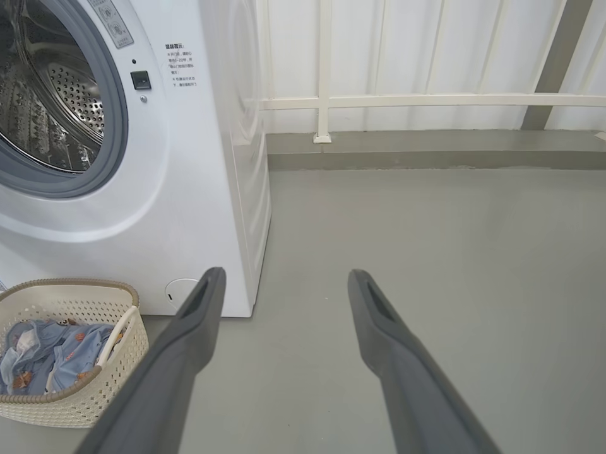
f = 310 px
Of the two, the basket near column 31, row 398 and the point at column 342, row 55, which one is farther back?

The point at column 342, row 55.

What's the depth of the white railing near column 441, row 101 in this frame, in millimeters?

Approximately 1213 millimeters.

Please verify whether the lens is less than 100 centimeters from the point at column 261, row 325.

Yes.

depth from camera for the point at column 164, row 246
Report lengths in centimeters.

Approximately 51.5 centimeters.

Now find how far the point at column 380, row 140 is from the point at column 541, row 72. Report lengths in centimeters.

Approximately 62.7 centimeters.

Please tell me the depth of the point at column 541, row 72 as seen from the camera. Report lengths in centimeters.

Approximately 121.9 centimeters.

